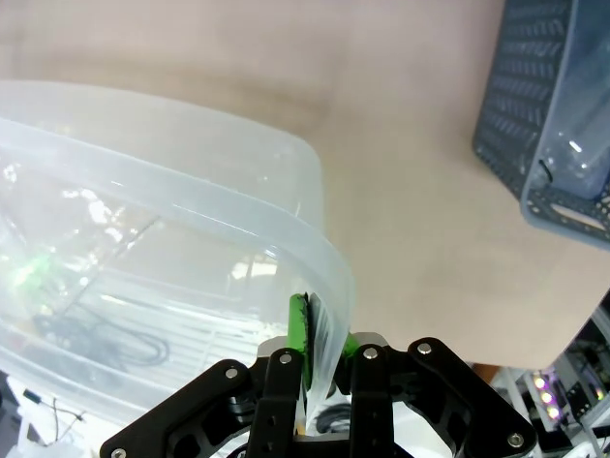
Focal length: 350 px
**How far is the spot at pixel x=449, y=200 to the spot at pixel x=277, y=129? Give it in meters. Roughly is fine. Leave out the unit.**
0.19

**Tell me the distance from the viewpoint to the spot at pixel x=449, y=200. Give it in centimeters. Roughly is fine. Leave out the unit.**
34

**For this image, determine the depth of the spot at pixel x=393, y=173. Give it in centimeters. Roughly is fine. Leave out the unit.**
33

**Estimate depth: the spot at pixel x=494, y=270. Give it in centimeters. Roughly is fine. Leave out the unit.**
38

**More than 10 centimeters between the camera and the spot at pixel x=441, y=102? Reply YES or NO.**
YES

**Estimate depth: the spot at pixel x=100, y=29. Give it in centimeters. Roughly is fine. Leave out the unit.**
27

